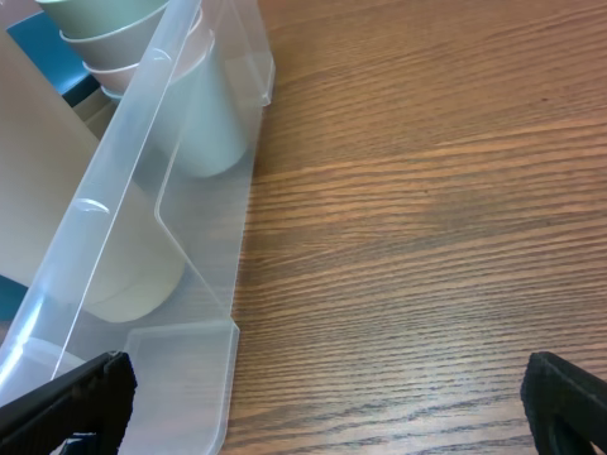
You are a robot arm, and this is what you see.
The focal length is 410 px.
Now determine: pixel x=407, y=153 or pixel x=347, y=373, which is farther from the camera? The more distant is pixel x=407, y=153.
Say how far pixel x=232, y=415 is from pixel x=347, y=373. Estimated: 6.3 centimeters.
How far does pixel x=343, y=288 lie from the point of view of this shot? The depth is 23.4 centimeters.
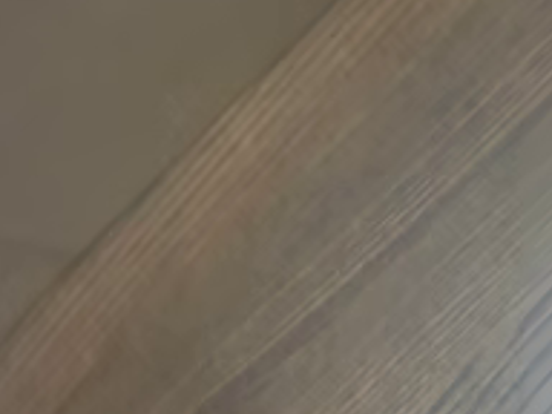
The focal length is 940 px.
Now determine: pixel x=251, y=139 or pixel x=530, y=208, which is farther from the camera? The more distant is pixel x=251, y=139.
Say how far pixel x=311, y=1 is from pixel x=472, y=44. Estimated: 12.0 centimeters.
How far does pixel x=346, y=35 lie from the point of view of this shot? The depth is 61.5 centimeters.
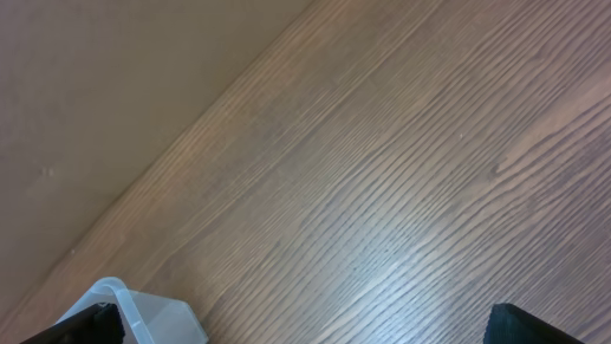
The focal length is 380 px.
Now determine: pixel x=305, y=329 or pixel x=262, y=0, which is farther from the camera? The more distant is pixel x=262, y=0.
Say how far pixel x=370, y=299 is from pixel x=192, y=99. Estimated: 39.0 centimeters.
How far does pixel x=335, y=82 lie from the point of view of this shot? The depth is 55.1 centimeters.
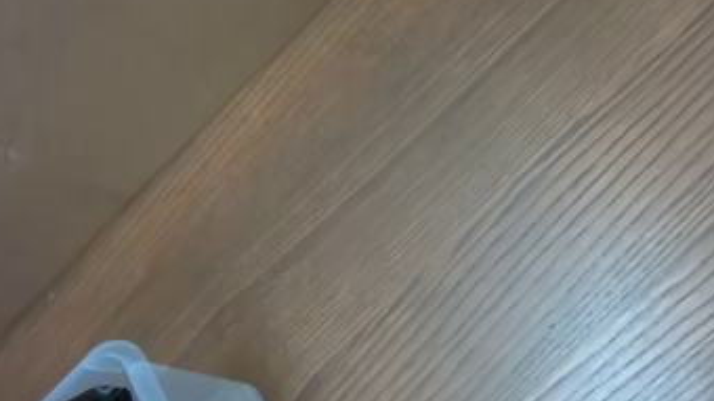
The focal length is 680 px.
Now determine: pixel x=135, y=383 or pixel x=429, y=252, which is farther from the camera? The more distant is pixel x=429, y=252.
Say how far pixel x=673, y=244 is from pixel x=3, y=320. Estimated: 60.7 centimeters.
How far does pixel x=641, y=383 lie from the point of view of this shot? The depth is 41.1 centimeters.
